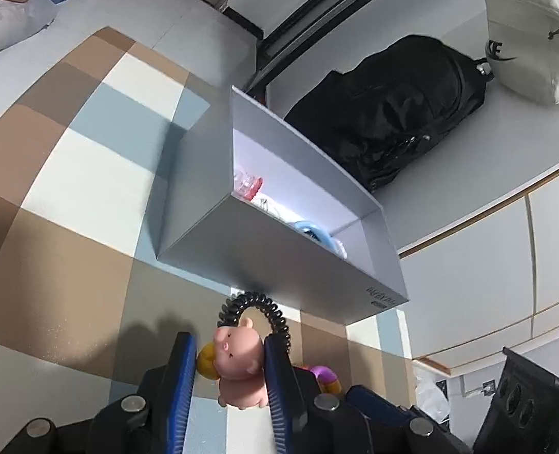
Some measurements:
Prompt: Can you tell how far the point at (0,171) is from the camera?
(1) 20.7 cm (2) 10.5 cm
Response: 2

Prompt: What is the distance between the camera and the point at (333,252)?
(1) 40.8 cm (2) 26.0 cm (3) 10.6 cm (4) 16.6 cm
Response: 4

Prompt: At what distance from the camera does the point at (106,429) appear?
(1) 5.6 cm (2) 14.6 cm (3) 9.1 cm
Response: 1

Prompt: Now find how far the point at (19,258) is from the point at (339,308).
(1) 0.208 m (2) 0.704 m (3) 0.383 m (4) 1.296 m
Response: 1

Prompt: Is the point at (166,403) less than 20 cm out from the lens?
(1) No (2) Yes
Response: 2

